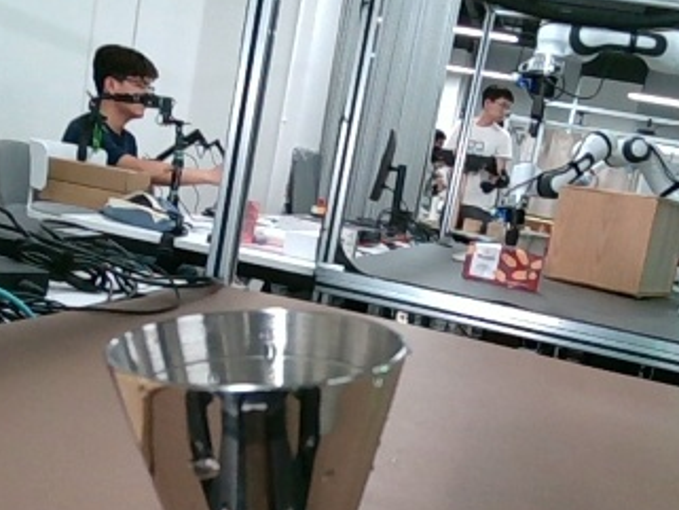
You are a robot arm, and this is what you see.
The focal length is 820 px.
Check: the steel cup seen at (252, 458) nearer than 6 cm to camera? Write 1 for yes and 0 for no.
0
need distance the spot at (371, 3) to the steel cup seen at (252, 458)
2001 mm
